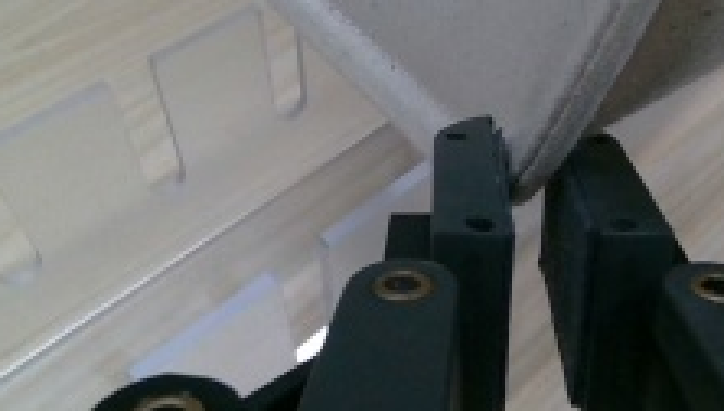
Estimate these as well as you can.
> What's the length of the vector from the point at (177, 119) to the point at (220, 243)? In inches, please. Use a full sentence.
The point at (177, 119) and the point at (220, 243) sit about 2 in from each other.
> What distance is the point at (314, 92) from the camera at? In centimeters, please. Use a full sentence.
From the viewpoint of this photo, the point at (314, 92) is 25 cm away.
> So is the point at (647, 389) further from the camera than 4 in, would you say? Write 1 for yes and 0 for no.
0
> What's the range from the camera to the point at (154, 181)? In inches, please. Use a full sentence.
In camera coordinates, the point at (154, 181) has a depth of 9 in.
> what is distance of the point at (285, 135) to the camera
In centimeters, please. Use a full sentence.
Relative to the camera, the point at (285, 135) sits at a depth of 24 cm.
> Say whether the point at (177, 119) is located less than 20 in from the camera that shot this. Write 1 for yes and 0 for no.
1
